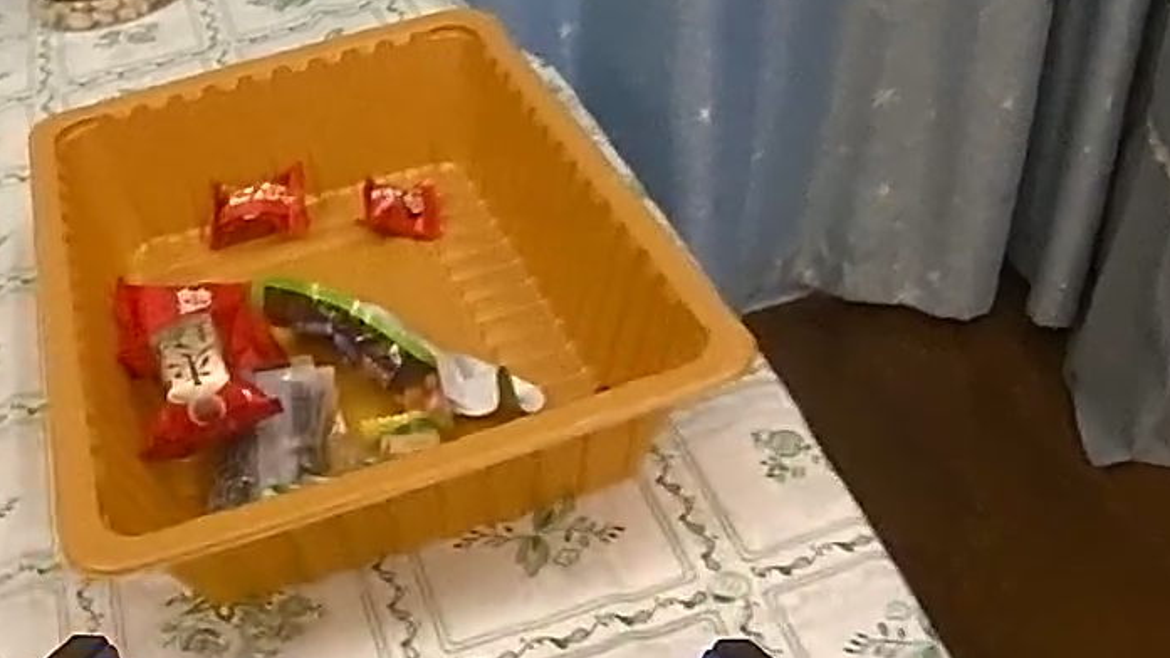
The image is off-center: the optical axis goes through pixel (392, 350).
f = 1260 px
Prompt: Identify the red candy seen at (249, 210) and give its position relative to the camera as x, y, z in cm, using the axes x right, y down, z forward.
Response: (-7.0, -6.7, 54.7)

